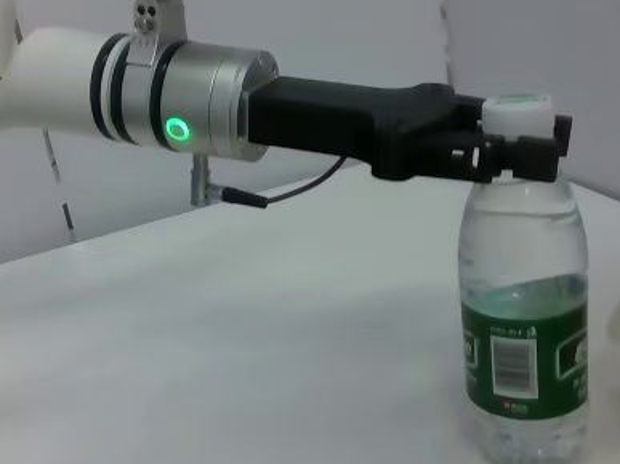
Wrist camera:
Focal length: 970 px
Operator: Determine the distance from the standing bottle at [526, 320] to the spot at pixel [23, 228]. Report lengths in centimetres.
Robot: 57.8 centimetres
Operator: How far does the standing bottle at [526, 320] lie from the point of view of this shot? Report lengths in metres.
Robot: 0.451 metres
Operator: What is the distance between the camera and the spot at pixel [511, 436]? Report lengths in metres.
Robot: 0.473 metres
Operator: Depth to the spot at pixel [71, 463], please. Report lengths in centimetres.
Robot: 56.1 centimetres
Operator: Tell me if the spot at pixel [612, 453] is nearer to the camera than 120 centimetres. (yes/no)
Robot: yes
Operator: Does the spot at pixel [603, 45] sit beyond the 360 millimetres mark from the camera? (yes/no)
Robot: yes
